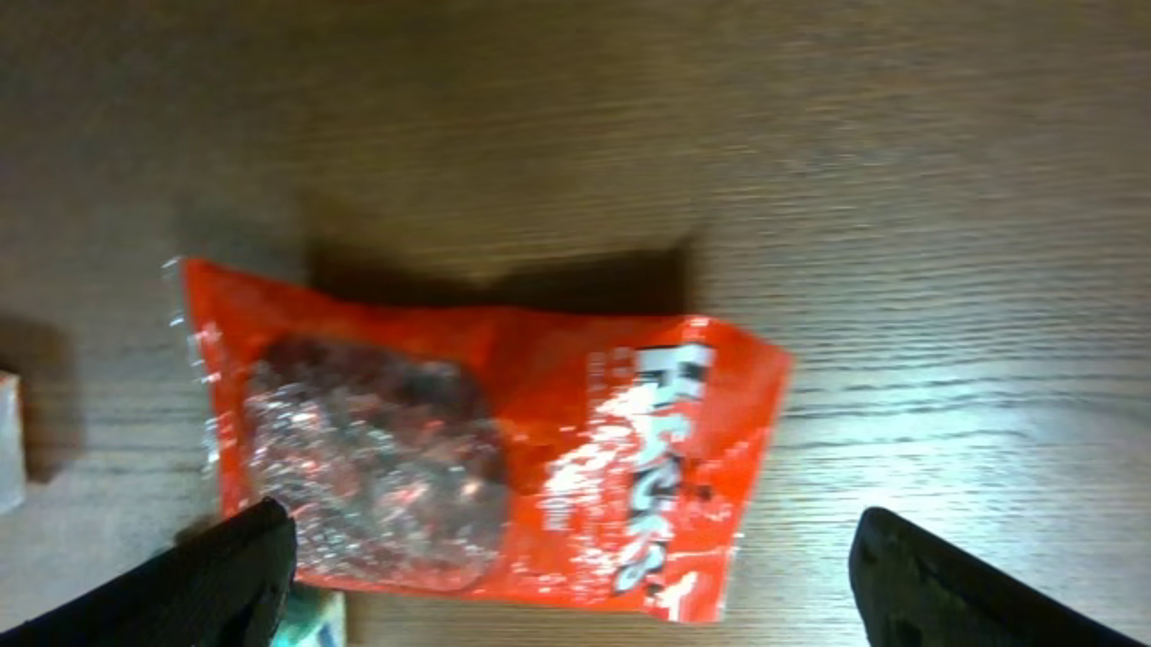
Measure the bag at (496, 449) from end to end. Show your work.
Real size ~ 15.0 cm
Edge pixels: (215, 418), (753, 478)
Size in pixels = sqrt((753 - 215)**2 + (478 - 418)**2) = 541 px
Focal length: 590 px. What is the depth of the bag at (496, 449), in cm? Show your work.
Distance from the camera = focal length * real size / size in pixels = 590 * 15.0 / 541 = 16.4 cm
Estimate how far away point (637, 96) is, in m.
0.154
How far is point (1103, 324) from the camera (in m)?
0.162
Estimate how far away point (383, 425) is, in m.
0.155
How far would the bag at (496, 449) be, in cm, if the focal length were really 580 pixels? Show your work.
Distance from the camera = focal length * real size / size in pixels = 580 * 15.0 / 541 = 16.1 cm
